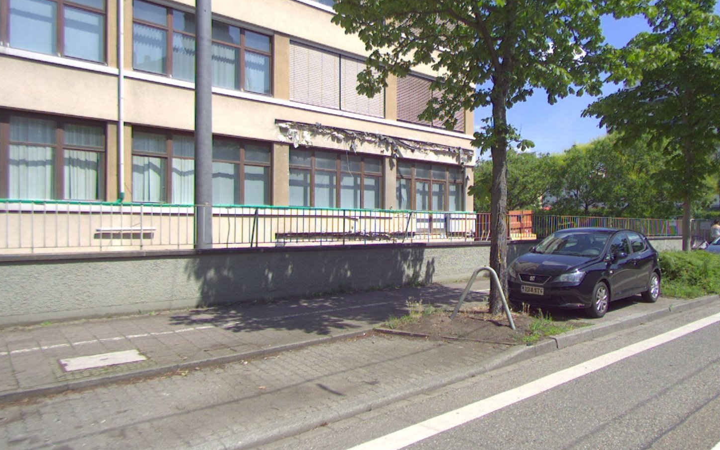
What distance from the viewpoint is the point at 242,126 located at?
18561 millimetres

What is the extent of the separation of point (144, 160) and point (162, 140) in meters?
0.94

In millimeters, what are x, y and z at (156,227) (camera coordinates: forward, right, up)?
(16703, -6789, -92)

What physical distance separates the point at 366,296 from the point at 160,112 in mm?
11062

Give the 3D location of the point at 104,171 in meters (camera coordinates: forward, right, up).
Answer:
(15.98, -8.11, 1.62)

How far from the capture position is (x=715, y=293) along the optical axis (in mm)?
10380

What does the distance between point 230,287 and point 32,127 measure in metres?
10.5

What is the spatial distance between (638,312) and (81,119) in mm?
15927

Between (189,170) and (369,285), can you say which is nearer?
(369,285)

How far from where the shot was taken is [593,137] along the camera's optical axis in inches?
1549

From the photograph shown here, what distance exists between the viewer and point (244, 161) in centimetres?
1888

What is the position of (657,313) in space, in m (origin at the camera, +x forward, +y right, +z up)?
(8.40, 5.19, -1.49)

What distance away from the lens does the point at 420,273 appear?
38.3ft

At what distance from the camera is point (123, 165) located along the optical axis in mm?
16172

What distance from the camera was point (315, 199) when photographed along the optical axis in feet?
70.0

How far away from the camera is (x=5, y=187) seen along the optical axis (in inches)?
568

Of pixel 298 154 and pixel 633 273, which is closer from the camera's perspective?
pixel 633 273

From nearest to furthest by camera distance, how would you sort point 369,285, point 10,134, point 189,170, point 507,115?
point 507,115 → point 369,285 → point 10,134 → point 189,170

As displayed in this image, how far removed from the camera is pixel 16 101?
14.4 m

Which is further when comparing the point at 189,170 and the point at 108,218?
the point at 189,170

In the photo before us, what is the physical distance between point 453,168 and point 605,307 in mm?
19173

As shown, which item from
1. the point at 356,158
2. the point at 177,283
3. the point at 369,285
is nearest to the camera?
the point at 177,283

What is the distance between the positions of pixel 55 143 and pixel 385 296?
1179 cm
